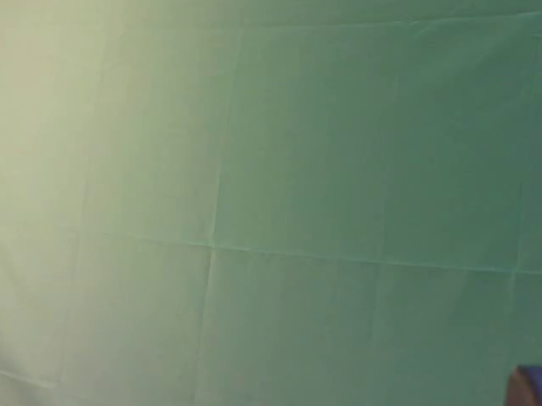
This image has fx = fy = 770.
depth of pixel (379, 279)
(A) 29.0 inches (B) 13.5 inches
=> (A) 29.0 inches
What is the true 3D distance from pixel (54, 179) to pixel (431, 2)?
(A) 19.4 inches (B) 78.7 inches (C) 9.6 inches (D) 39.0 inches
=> (A) 19.4 inches
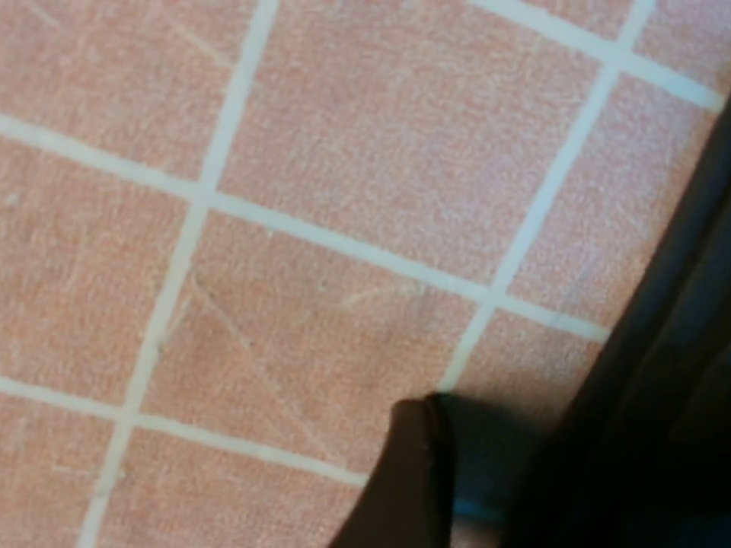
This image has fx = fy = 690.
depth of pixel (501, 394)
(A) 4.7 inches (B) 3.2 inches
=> (A) 4.7 inches
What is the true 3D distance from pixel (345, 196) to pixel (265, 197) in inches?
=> 0.5 inches
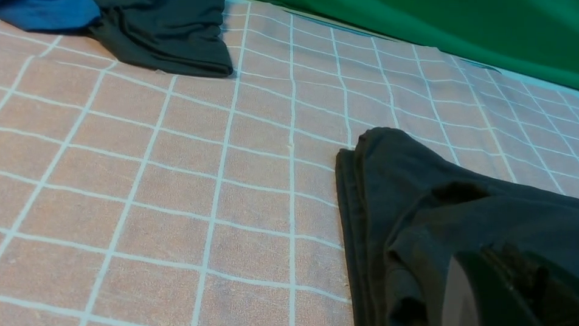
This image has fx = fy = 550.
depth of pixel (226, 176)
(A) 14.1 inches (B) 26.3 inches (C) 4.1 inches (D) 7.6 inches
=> (A) 14.1 inches
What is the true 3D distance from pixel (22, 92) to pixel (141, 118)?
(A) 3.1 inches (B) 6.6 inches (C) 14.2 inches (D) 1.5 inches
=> (A) 3.1 inches
